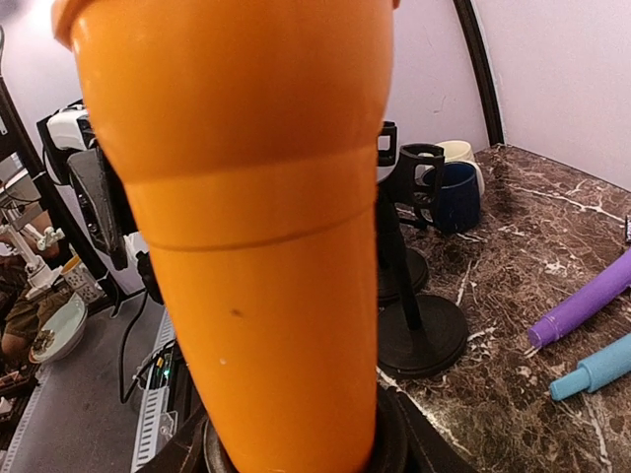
(1) How much left-right adjustment before the fingers are lined up with the black stand at (419,345), in centimetres?
Solution: The arm's lateral step to align the jaws with the black stand at (419,345) is 11.7 cm right.
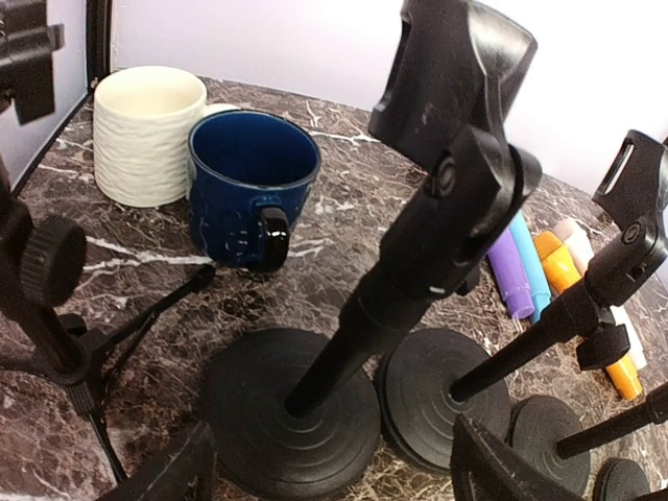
(2) How much left-right adjustment before the fingers are lined up with the teal microphone at (541,294), in centimetres?
Solution: The arm's lateral step to align the jaws with the teal microphone at (541,294) is 21.8 cm right.
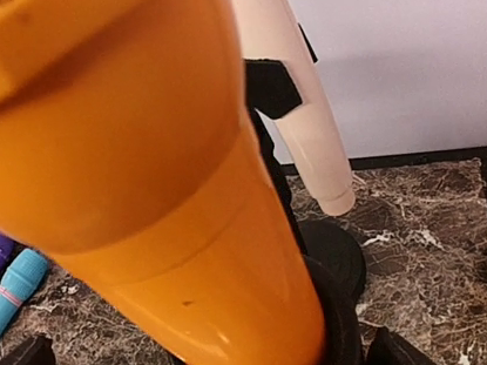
(3) How much left-right adjustment before the fingers are lined up with the blue microphone, in centimetres?
Solution: The arm's lateral step to align the jaws with the blue microphone is 23.1 cm left.
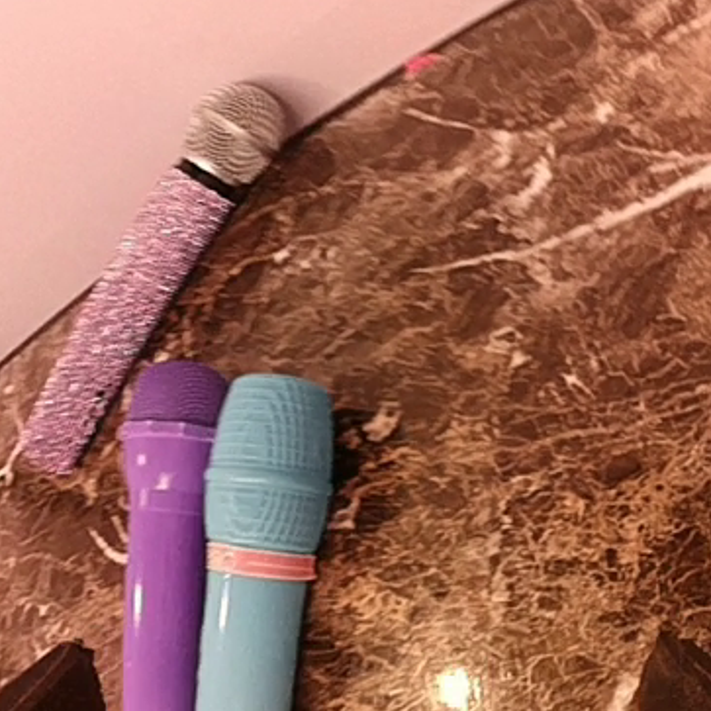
(4) How much left-right adjustment before the fingers are lined up with the purple microphone at (169,429), in centimetres?
Solution: The arm's lateral step to align the jaws with the purple microphone at (169,429) is 7.5 cm left.
